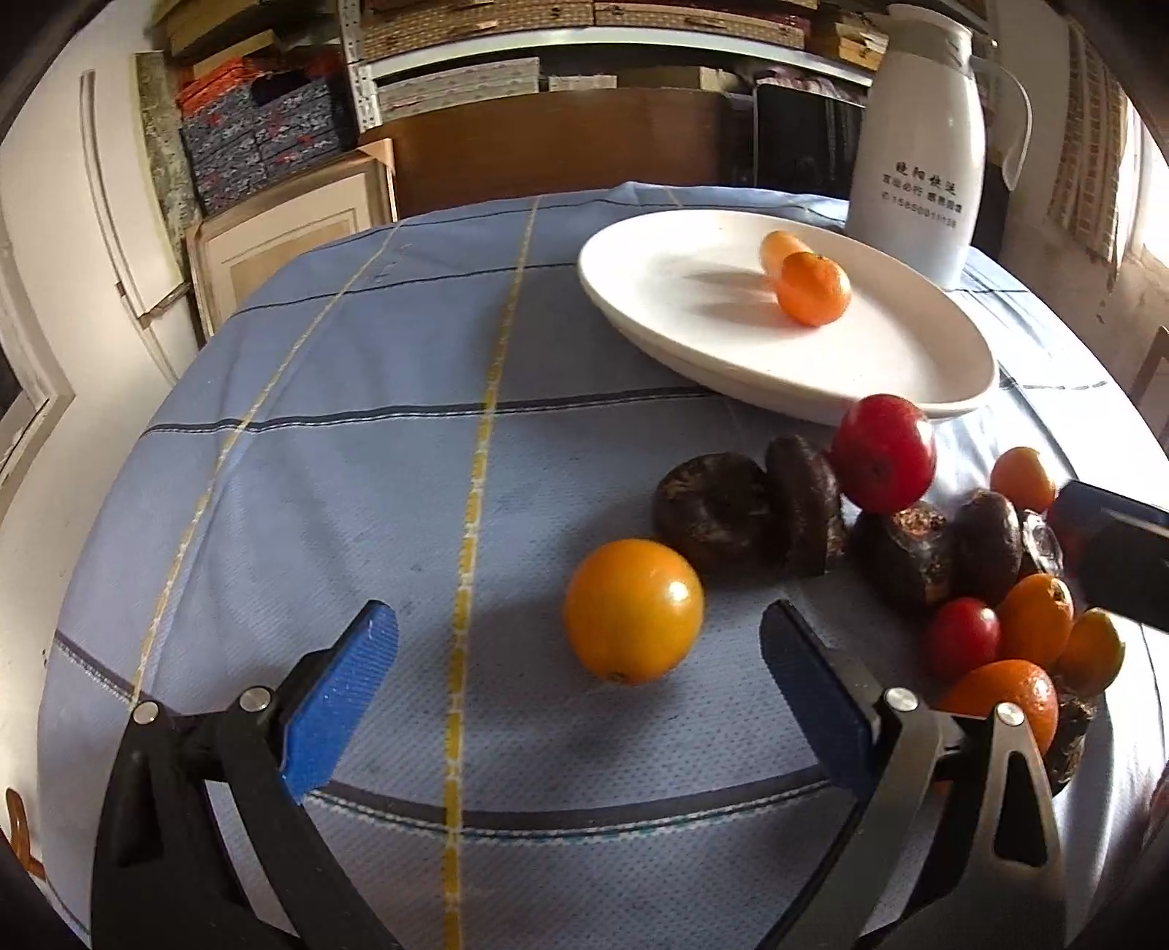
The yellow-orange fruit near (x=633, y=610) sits 4.0 inches from the camera.
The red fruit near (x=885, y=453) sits 4.4 inches from the camera.
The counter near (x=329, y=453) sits 7.4 inches from the camera.
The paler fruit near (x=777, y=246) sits 9.1 inches from the camera.
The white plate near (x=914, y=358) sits 8.2 inches from the camera.
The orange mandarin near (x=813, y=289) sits 7.8 inches from the camera.
